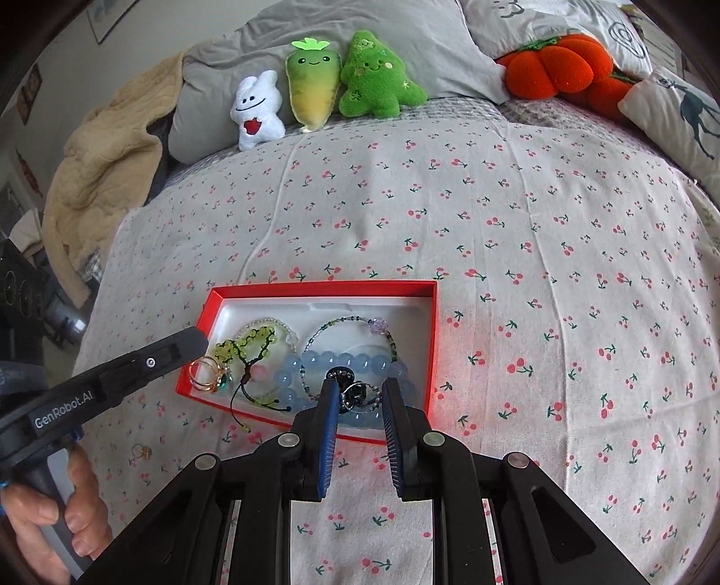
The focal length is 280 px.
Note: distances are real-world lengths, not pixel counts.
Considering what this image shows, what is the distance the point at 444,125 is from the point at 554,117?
0.269 metres

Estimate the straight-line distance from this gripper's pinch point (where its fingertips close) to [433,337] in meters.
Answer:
0.045

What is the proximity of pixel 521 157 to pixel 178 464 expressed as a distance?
1.596 feet

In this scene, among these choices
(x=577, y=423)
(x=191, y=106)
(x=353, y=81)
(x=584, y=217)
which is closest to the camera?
(x=577, y=423)

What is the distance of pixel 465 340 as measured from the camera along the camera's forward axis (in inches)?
7.38

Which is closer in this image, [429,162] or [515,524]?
[515,524]

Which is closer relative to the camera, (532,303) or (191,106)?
(532,303)

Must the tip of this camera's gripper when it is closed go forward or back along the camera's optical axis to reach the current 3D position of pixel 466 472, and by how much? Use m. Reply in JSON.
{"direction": "back", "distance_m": 0.068}

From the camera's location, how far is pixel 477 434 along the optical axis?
0.501 feet

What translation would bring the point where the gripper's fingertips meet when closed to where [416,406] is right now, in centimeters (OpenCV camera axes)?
(2.7, 1.0, 0.7)

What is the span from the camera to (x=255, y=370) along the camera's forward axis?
0.575ft

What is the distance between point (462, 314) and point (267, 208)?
0.273 meters

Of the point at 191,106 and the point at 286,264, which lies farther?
the point at 191,106

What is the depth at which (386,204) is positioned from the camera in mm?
267

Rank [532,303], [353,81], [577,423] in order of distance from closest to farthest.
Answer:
[577,423], [532,303], [353,81]

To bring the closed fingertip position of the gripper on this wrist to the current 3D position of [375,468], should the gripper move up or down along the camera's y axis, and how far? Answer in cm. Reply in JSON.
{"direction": "down", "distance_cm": 6.0}

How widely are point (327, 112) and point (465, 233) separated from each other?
16.27 inches

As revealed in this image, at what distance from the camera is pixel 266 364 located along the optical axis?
179 mm

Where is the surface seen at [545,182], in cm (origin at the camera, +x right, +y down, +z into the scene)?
(20.5, -15.0, 23.2)

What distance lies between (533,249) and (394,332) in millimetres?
163

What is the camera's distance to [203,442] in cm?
19.3

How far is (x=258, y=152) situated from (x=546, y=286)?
444mm

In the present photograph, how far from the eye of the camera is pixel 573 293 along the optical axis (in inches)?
7.14

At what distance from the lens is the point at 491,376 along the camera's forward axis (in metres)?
0.170

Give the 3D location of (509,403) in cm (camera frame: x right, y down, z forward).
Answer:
(9.7, 5.7, 15.7)

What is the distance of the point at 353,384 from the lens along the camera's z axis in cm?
14.8

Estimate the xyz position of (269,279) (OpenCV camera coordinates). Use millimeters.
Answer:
(-90, -36, 259)
